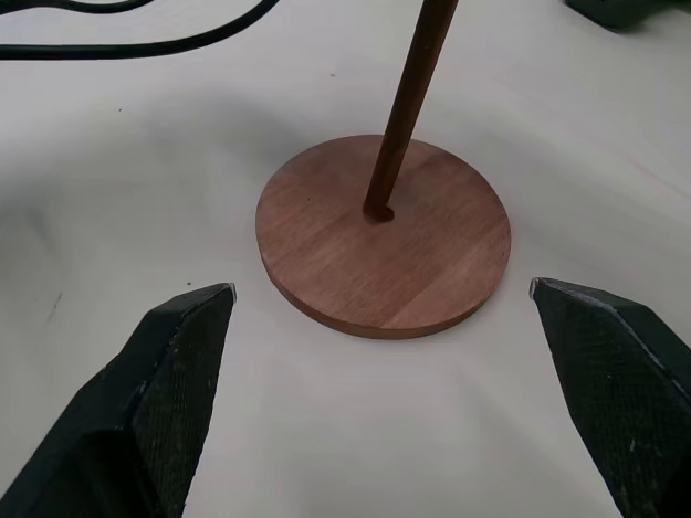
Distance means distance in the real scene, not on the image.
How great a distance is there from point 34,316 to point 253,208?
0.12 m

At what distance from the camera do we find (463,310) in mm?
211

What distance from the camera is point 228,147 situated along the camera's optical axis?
286mm

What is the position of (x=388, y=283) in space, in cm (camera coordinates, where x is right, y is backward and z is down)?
(2.1, -21.8, 1.2)

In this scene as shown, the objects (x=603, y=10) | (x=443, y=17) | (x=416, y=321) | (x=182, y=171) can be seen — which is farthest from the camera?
(x=603, y=10)

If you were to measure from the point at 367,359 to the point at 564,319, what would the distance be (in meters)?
0.13

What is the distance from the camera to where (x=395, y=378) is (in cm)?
20.1

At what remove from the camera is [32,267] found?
8.95 inches

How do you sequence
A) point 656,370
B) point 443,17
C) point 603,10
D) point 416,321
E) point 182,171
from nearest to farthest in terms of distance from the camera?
point 656,370 → point 443,17 → point 416,321 → point 182,171 → point 603,10

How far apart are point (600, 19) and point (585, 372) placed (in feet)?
1.44

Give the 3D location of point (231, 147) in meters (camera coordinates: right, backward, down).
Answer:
(-0.075, -0.286, -0.074)

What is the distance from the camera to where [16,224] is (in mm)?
244

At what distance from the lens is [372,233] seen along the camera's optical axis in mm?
236

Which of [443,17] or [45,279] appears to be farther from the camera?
[45,279]

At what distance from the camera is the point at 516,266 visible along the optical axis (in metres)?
0.24

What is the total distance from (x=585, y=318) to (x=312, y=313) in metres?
0.15

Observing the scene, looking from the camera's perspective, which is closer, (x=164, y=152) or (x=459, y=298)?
(x=459, y=298)

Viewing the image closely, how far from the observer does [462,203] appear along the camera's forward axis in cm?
25.1

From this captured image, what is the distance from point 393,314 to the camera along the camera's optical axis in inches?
8.21

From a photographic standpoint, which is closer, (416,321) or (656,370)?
(656,370)

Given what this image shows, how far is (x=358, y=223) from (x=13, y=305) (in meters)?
0.18

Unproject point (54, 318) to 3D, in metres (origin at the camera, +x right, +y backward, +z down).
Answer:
(-0.143, -0.211, 0.029)

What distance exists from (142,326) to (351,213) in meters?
0.18
